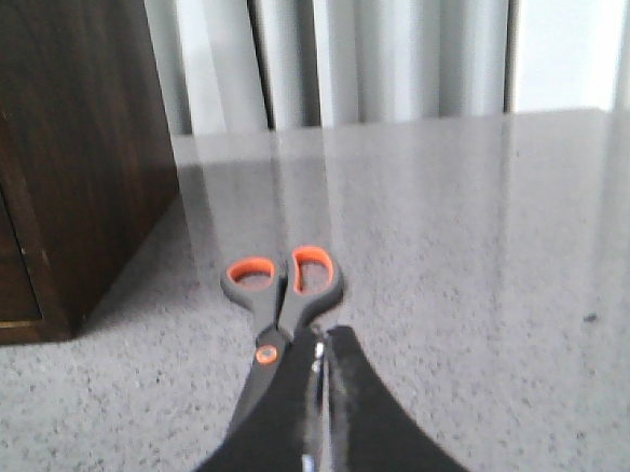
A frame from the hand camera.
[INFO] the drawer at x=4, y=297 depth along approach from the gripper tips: 6 inches.
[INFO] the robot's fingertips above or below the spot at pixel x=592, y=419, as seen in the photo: Above.
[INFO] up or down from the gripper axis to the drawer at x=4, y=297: Down.
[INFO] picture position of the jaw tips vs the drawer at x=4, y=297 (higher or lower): Lower.
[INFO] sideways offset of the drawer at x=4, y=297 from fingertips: 7 inches to the left.
